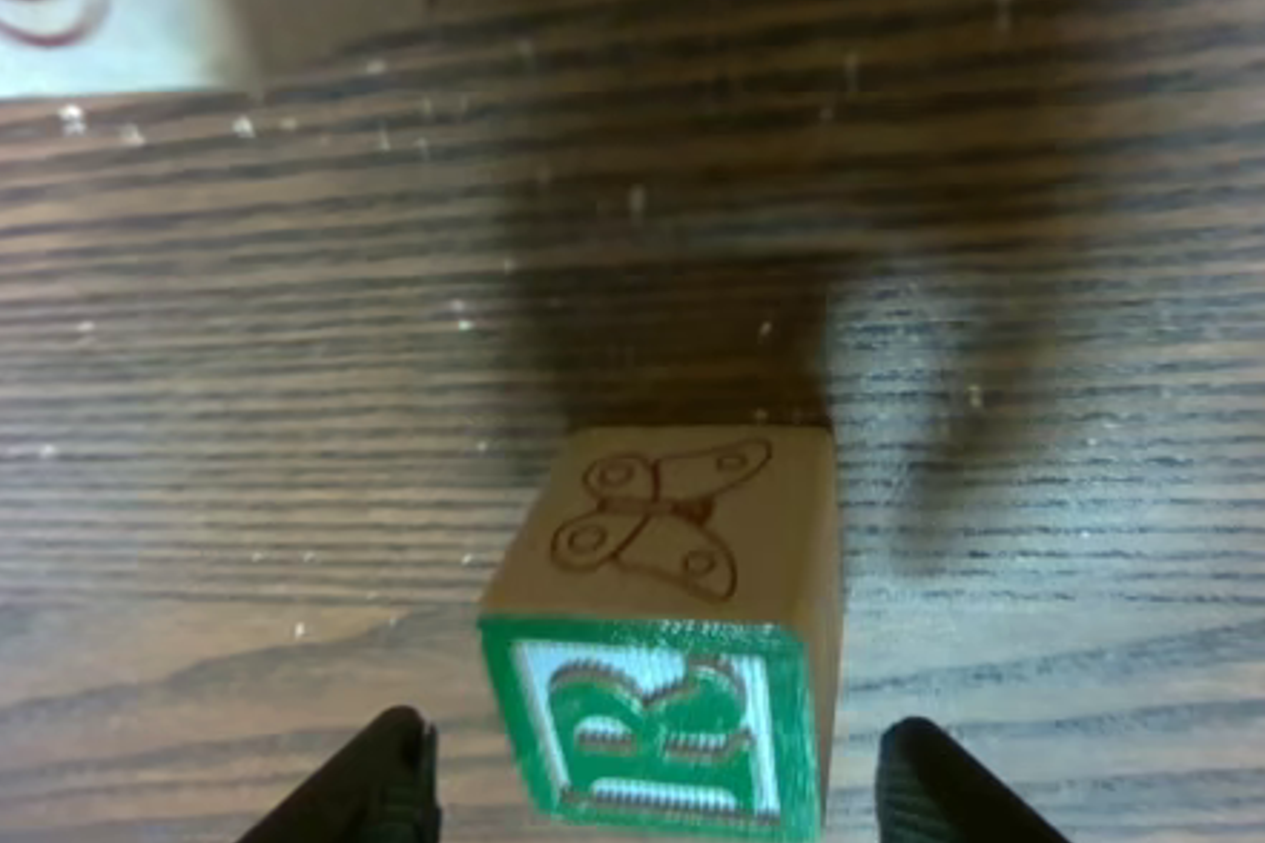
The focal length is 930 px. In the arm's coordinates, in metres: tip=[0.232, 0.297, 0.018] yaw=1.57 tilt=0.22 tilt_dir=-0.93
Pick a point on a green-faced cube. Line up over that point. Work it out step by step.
Green-faced cube: pixel (661, 623)
Going straight down, the gripper lands at: (678, 762)
Error right in the picture ≈ -0.001 m
Error up in the picture ≈ 0.022 m
Picture right, in the arm's axes = (cos(yaw), sin(yaw)) = (cos(1.57), sin(1.57)) = (0.001, 1.000)
Picture up, in the arm's axes = (-sin(yaw), cos(yaw)) = (-1.000, 0.001)
Move = error right × picture right + error up × picture up = -0.001 × (0.001, 1.000) + 0.022 × (-1.000, 0.001) = (-0.022, -0.001) m
Target = tip + move = (0.232, 0.297) + (-0.022, -0.001) = (0.210, 0.296) m
Distance to move = √((-0.022)² + (-0.001)²) = 0.022 m
Lined up before the move (within 0.02 m)? 0.022 ≥ 0.02, so no
